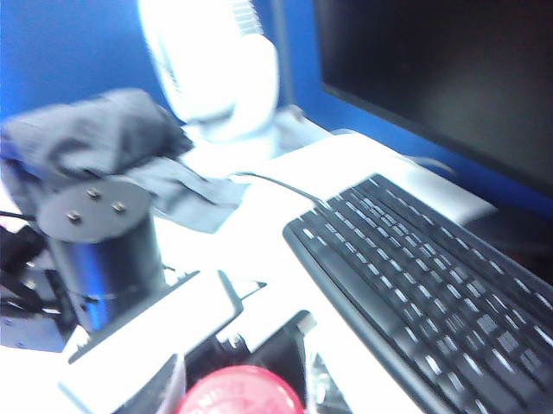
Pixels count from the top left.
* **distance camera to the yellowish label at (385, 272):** not found
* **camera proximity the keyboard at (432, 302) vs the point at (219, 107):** the keyboard at (432, 302)
